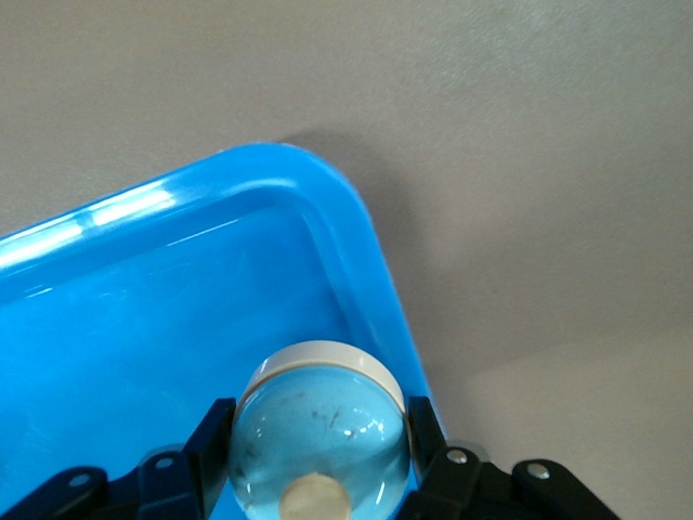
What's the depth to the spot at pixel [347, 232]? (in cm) 14.3cm
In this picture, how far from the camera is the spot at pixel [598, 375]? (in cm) 19.1cm
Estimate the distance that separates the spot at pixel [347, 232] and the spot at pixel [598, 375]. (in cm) 13.9cm
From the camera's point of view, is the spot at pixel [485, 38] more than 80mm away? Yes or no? yes
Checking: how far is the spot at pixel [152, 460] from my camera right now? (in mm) 112mm
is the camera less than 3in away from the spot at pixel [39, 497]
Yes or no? no
